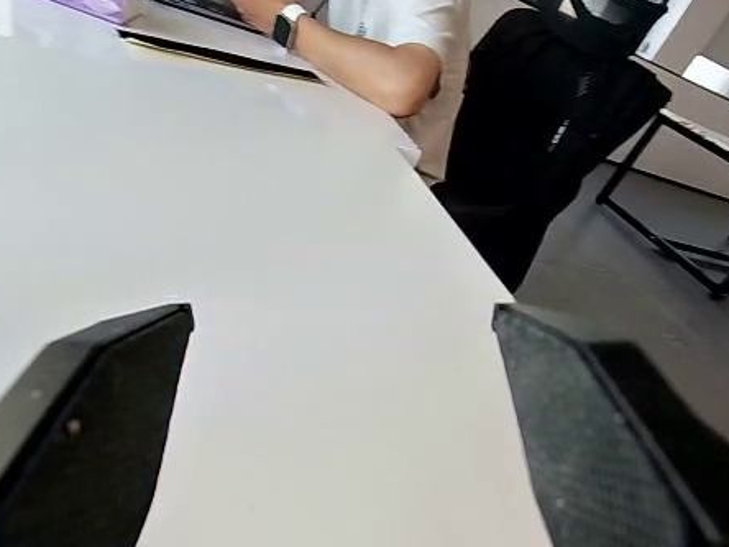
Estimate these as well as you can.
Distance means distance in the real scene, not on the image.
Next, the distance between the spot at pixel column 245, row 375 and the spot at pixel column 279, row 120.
About 13.7 inches apart.
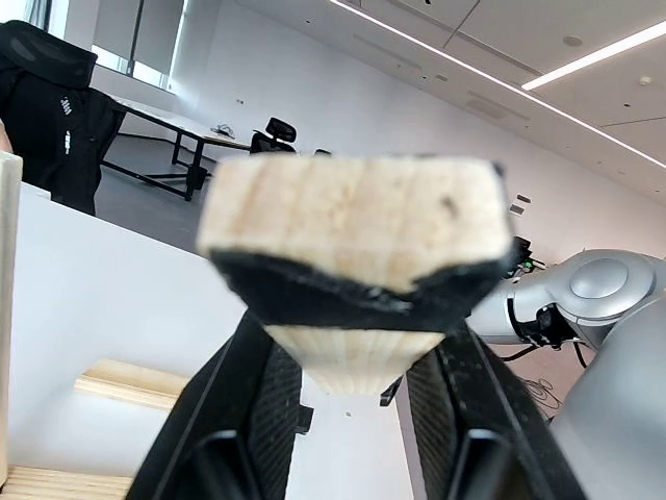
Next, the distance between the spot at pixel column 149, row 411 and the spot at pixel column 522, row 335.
About 15.5 inches apart.
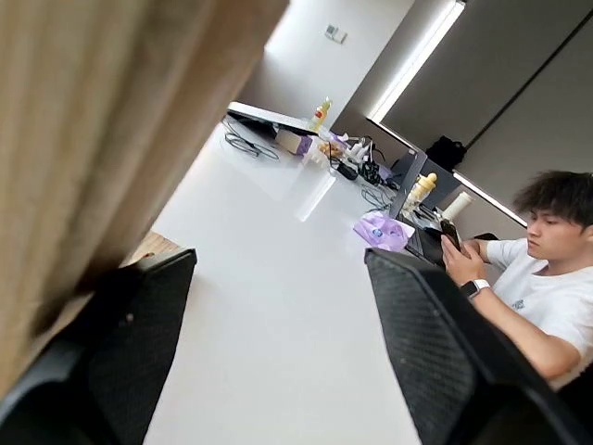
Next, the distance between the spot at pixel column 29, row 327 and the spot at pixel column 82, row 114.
About 2.0 inches apart.
